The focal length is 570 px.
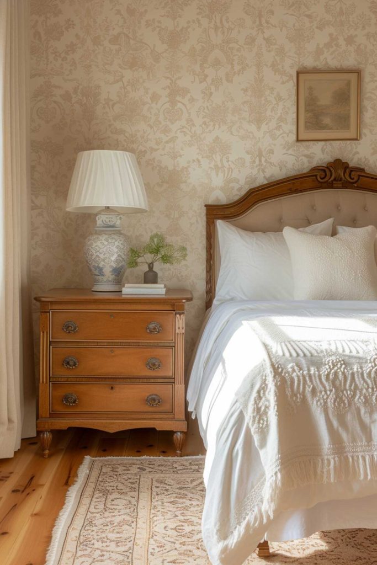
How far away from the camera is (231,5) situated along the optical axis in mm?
3225

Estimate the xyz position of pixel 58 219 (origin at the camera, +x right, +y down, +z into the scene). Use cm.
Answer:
(-73, -35, 322)

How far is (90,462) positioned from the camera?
254 cm

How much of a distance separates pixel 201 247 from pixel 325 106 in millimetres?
1090

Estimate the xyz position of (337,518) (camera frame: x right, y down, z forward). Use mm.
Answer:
(418, 663, 1599)

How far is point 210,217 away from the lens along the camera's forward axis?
3.20 metres

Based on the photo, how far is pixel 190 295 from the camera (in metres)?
2.71

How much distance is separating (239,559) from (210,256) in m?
1.90

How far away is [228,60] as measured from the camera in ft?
10.6

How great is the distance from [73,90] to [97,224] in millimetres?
847

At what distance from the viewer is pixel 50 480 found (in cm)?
233

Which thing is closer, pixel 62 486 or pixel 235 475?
pixel 235 475

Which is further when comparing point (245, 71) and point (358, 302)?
point (245, 71)

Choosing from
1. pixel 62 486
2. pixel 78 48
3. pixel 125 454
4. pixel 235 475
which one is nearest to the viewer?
pixel 235 475

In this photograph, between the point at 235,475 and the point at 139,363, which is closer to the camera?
the point at 235,475

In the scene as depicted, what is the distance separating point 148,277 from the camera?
9.80ft

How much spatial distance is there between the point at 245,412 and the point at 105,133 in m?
2.15

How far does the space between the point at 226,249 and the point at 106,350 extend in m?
0.89

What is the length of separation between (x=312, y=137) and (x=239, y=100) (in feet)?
1.53

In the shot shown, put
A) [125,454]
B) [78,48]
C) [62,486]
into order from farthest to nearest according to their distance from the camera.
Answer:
[78,48]
[125,454]
[62,486]

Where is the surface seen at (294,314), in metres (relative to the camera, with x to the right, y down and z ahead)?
(0.41, 0.13, 2.22)

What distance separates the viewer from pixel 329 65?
3273 mm

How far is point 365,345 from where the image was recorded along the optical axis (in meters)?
1.68
